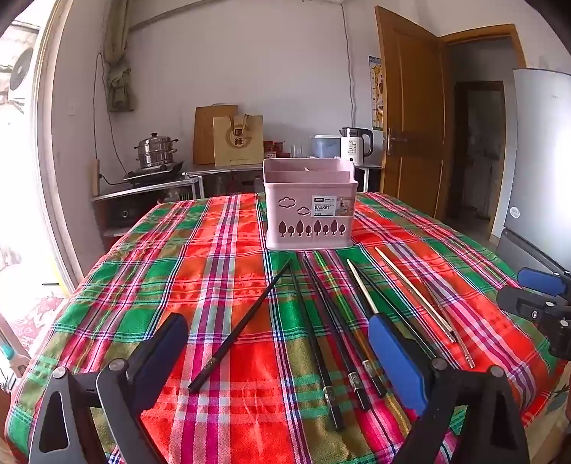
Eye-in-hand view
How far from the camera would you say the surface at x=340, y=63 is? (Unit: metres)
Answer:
Approximately 1.474 m.
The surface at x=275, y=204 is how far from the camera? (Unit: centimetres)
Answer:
Around 35.5 cm.
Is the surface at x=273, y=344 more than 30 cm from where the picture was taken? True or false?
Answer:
False.
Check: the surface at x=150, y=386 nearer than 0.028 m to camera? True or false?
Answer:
False.
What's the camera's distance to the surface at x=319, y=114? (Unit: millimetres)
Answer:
1621 mm.
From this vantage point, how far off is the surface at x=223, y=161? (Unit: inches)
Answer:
Its depth is about 54.3 in.
